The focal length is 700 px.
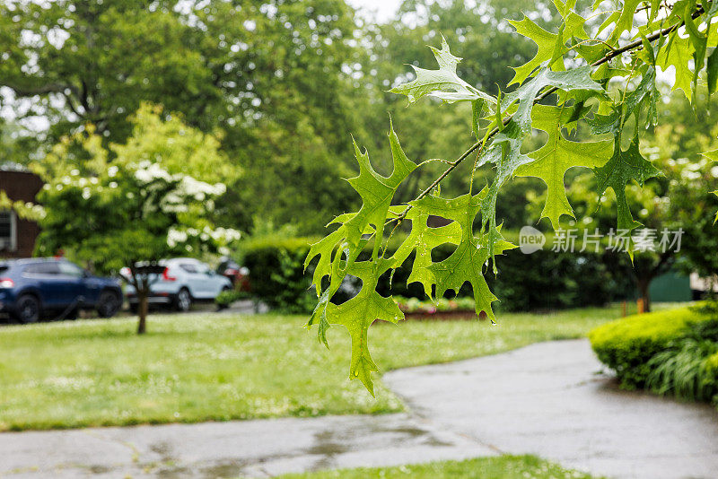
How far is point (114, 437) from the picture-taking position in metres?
6.34

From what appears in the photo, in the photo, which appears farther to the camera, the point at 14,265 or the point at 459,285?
the point at 14,265

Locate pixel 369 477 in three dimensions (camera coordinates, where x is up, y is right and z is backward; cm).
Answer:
(-169, 7, -493)

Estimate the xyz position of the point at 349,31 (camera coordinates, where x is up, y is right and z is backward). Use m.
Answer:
(7.90, -0.36, -26.48)

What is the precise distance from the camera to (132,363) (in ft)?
33.0

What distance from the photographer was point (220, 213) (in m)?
24.5

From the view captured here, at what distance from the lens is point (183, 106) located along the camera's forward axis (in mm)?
24062

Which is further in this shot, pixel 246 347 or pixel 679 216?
pixel 246 347

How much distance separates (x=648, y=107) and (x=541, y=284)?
721 inches

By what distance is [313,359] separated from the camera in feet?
34.4

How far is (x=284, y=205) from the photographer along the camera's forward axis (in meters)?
30.6

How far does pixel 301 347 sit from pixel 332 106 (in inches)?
698

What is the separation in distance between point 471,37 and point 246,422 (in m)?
27.3

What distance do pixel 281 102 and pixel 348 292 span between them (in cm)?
1182

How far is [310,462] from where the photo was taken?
552 cm

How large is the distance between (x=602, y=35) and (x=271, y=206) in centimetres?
3013

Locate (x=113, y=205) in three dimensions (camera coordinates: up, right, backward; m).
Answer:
(0.66, -4.78, -13.57)

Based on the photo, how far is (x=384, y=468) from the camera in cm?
519

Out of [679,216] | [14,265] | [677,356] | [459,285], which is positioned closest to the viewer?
[459,285]

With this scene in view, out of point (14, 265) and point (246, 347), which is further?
point (14, 265)

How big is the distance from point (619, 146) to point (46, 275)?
19193mm

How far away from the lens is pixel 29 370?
9586 millimetres

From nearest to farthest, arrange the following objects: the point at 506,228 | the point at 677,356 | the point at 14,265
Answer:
1. the point at 677,356
2. the point at 14,265
3. the point at 506,228
